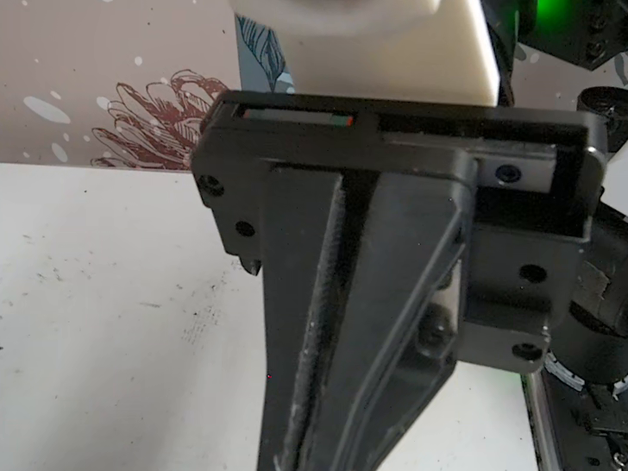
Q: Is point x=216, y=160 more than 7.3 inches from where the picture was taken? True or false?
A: False
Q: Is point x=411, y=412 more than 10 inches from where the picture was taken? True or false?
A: False
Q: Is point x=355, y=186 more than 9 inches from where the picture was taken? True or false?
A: False
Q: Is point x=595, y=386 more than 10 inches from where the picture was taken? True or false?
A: True
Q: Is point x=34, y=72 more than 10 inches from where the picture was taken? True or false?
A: True
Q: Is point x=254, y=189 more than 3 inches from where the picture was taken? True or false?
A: True
